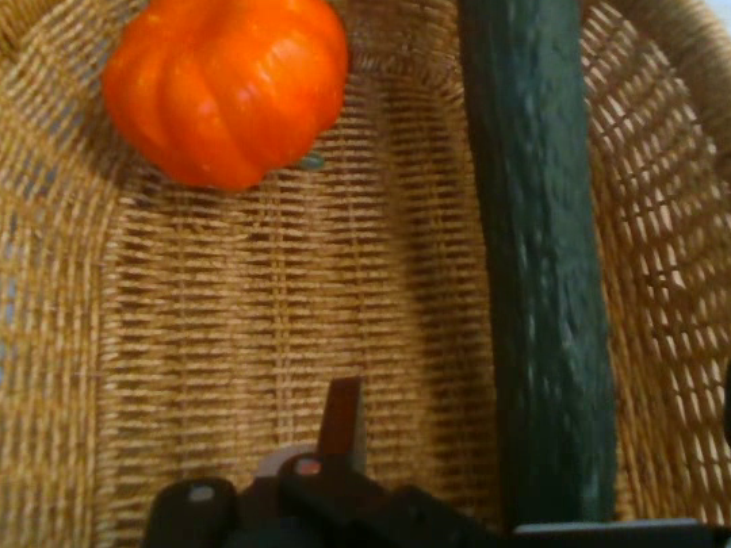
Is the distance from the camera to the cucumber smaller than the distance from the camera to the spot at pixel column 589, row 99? yep
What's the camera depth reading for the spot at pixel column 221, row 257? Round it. Roughly 30 centimeters from the viewpoint.
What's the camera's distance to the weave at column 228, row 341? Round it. Close to 29 centimeters.
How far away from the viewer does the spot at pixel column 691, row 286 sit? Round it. The depth is 28 centimeters.
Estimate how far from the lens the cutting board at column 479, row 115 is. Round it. This photo doesn't show any cutting board.
